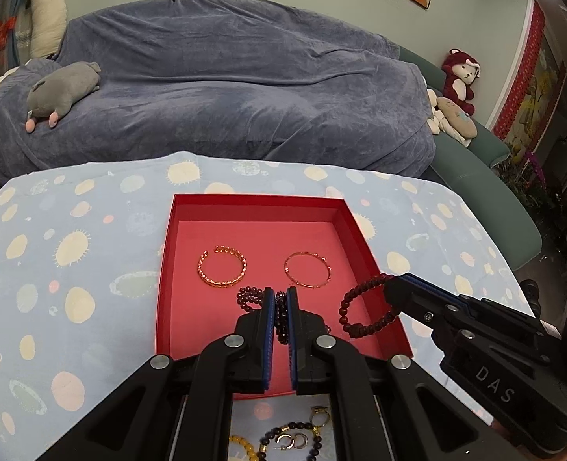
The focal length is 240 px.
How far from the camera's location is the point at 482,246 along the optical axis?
0.46 metres

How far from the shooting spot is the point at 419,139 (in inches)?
41.53

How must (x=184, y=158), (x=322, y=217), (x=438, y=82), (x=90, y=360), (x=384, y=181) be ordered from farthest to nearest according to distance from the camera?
(x=438, y=82)
(x=384, y=181)
(x=184, y=158)
(x=322, y=217)
(x=90, y=360)

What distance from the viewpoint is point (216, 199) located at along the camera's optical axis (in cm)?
30.9

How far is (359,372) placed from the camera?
0.06 metres

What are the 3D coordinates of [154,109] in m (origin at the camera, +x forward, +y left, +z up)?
(0.693, 0.457, 0.430)

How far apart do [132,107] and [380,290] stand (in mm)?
947

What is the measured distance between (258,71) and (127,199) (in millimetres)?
995

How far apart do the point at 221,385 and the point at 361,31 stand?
1.81m

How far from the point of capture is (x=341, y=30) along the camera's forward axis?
1104 millimetres

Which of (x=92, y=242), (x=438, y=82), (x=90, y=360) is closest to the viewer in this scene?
(x=90, y=360)

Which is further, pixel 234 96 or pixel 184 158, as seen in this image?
pixel 234 96

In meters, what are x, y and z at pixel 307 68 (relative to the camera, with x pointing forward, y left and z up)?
(1.059, -0.129, 0.844)

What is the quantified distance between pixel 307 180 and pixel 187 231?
0.821ft

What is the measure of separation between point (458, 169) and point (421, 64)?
3.610 feet

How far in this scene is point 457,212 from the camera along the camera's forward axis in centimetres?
53.8

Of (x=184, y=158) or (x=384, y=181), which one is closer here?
(x=184, y=158)

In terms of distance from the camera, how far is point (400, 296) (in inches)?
5.17

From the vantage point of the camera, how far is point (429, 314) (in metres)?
0.11

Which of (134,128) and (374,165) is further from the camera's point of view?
(374,165)

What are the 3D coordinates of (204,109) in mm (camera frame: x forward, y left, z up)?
(745, 276, 426)

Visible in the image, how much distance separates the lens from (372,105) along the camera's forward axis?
1.04 meters

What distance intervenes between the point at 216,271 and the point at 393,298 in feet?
0.68
